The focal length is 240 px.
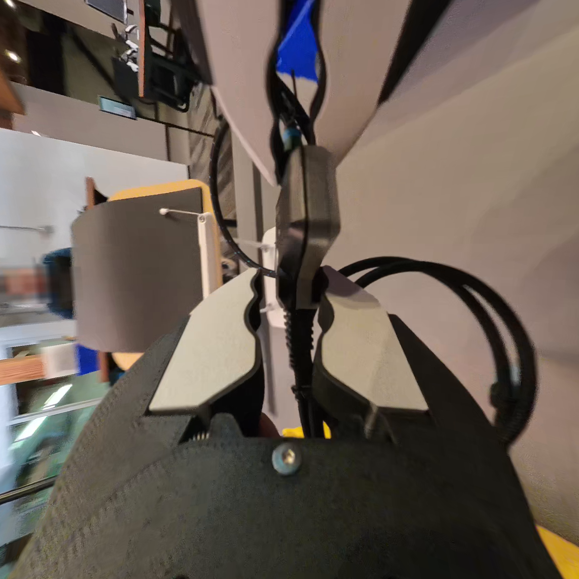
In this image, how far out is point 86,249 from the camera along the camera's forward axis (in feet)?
1.663

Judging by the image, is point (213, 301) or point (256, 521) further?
point (213, 301)

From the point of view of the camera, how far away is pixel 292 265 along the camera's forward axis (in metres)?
0.100

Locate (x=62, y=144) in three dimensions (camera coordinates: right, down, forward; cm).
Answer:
(-342.0, -218.1, 365.6)

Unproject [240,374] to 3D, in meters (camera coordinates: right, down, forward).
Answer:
(-0.014, 0.024, 0.070)

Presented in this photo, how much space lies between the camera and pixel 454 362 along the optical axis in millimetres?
248

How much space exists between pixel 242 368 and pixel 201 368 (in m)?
0.012

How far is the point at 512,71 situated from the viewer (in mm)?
199

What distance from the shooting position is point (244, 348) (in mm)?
78

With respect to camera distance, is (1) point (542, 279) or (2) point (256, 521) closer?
(2) point (256, 521)

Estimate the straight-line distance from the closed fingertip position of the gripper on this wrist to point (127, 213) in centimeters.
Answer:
44.7

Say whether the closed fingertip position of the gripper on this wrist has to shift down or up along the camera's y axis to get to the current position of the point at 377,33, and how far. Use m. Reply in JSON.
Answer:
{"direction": "up", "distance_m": 0.072}

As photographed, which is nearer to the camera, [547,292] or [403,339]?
[403,339]

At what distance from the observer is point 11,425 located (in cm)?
291.0

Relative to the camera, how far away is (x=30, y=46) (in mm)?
4888

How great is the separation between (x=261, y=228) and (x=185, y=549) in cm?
61.0

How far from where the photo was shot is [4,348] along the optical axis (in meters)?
2.890

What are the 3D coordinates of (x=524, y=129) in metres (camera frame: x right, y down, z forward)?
(0.188, -0.128, 0.194)

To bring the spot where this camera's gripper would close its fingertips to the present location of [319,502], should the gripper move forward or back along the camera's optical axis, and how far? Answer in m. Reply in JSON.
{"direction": "back", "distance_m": 0.100}

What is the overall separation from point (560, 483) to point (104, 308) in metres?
0.662

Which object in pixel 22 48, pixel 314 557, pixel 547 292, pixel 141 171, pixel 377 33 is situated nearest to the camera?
pixel 314 557

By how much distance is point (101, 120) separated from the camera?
479.3cm

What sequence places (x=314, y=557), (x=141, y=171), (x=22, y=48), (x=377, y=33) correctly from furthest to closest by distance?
(x=22, y=48), (x=141, y=171), (x=377, y=33), (x=314, y=557)

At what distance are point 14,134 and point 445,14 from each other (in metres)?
5.436

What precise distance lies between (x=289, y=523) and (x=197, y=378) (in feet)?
0.133

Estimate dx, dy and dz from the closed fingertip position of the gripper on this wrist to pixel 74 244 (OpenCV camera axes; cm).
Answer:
(-49.3, -9.4, 41.3)

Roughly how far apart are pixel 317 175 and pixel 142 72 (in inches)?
109.74
